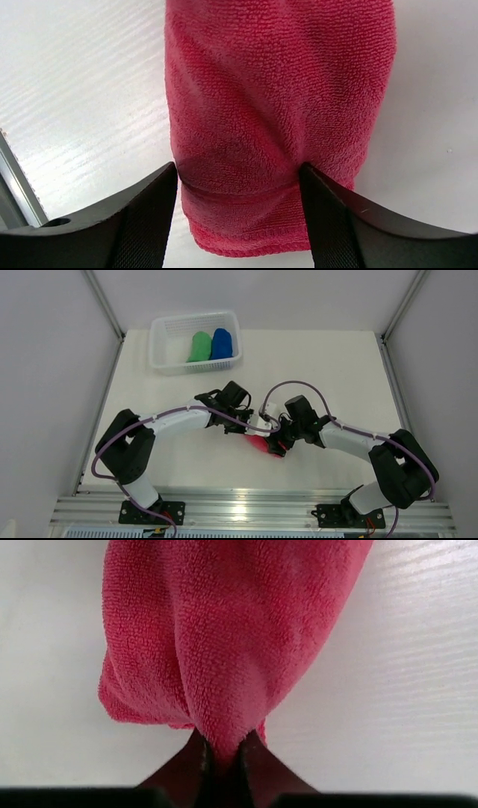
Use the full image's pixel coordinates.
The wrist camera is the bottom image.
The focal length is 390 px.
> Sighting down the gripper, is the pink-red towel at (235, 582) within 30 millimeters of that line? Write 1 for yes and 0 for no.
0
